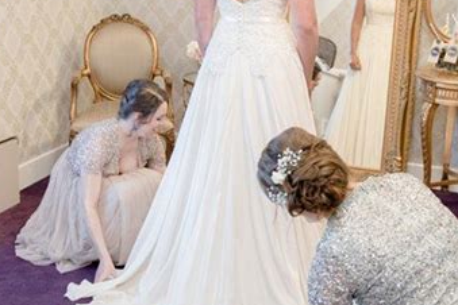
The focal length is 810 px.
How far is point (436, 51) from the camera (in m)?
4.475
